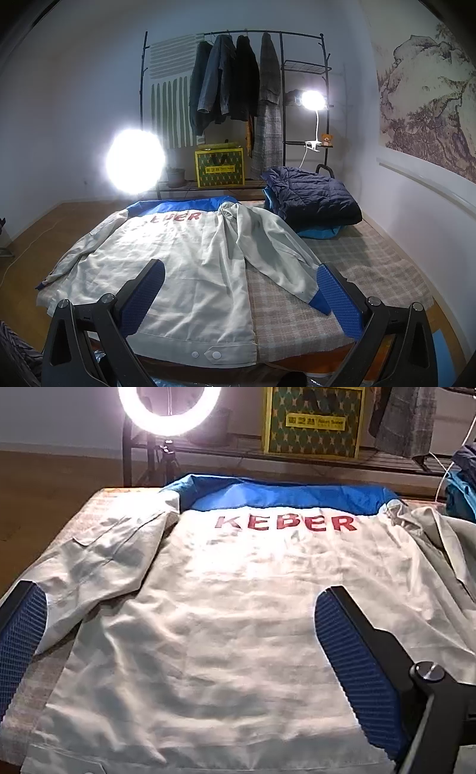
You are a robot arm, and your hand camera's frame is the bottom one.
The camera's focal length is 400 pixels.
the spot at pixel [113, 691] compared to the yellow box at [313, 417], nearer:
the spot at pixel [113, 691]
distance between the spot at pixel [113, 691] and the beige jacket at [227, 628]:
16.5 cm
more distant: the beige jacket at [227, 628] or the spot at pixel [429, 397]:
the spot at pixel [429, 397]
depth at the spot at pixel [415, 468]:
137.9 cm
